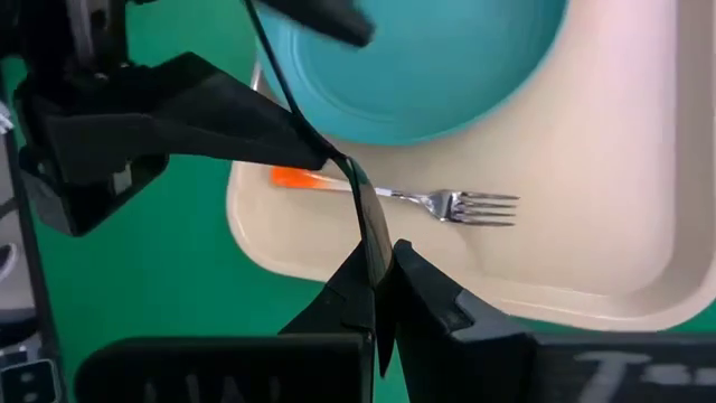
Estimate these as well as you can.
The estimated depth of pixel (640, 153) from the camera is 249 mm.
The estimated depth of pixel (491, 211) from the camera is 269 mm.
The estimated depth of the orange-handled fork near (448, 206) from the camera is 276 mm.
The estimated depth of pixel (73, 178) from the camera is 131 mm.
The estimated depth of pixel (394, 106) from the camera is 294 mm.
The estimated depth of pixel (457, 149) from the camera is 282 mm.
